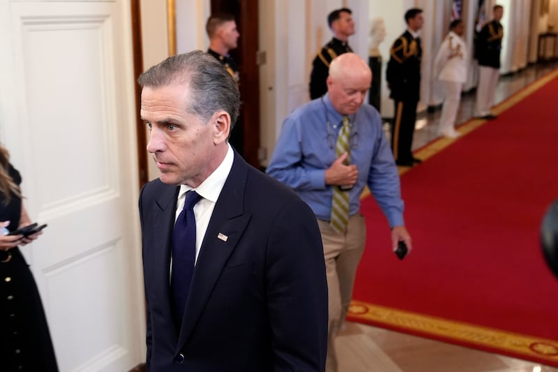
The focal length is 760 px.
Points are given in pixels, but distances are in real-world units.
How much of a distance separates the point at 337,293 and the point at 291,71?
5.30 metres

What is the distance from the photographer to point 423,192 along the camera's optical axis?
8.36 m

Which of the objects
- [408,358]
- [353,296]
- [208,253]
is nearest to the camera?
[208,253]

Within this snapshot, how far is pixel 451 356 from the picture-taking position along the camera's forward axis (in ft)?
14.9

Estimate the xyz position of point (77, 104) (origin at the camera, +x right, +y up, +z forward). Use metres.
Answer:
(-0.94, 0.38, 3.52)

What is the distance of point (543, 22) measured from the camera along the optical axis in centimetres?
2583

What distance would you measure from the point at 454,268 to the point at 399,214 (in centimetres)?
224

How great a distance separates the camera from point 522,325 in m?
4.94

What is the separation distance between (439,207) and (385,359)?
11.3 feet

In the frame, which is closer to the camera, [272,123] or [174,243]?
[174,243]

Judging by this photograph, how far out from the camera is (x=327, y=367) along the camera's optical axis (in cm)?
398

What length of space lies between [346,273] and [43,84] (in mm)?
1787

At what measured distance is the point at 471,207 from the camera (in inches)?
304

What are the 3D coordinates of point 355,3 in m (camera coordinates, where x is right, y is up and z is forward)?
(1.02, 2.44, 10.12)

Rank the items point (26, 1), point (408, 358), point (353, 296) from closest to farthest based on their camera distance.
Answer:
point (26, 1), point (408, 358), point (353, 296)

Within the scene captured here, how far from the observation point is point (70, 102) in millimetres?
3480

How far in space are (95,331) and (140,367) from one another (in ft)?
1.41

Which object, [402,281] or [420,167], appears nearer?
[402,281]

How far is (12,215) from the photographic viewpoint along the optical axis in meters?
2.97

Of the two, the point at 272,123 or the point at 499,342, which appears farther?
the point at 272,123

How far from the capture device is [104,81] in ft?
12.0

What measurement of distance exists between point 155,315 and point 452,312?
137 inches

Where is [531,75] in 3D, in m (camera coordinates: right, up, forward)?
(7.18, 3.13, 21.55)
